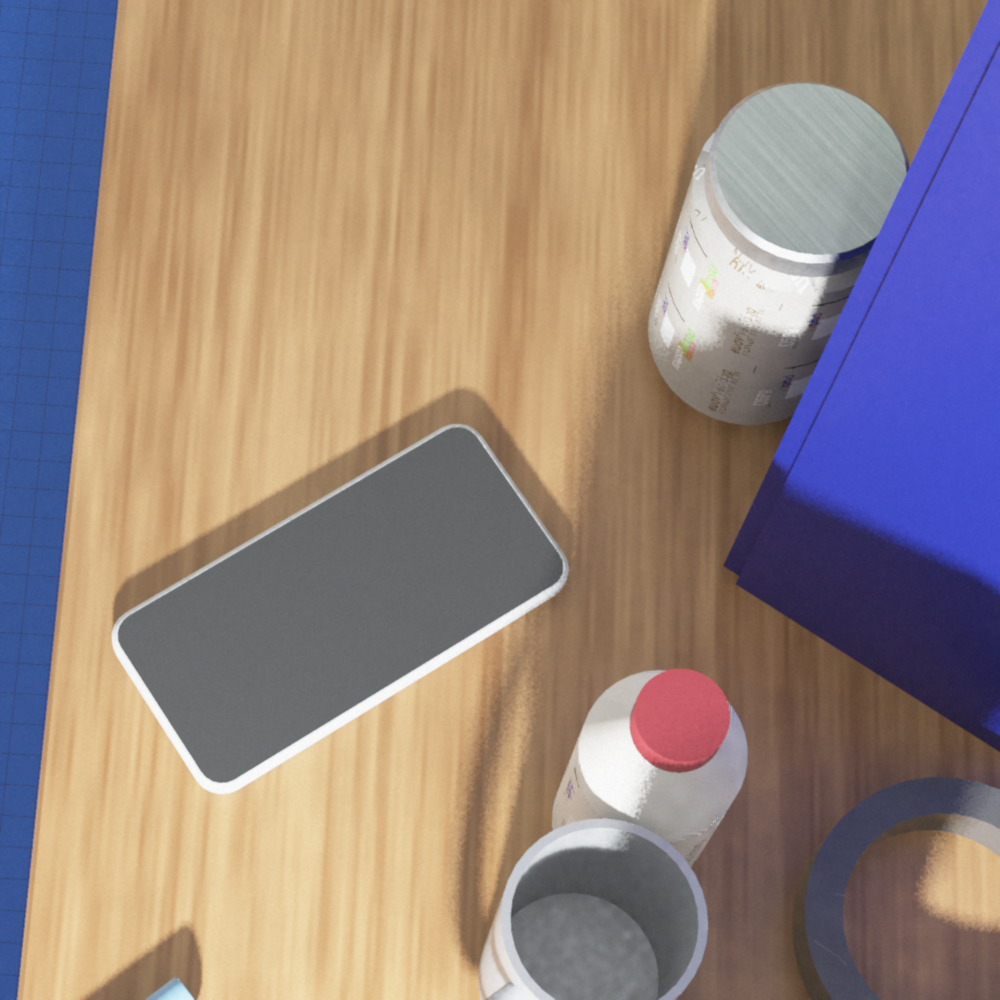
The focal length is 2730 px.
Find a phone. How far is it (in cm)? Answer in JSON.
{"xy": [338, 607], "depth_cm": 98.3}
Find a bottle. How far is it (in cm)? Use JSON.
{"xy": [657, 759], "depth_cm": 84.6}
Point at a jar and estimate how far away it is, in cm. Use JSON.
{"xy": [771, 247], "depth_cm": 90.1}
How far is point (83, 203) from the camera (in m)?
1.86
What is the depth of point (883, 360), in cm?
80.3
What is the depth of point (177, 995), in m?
0.92
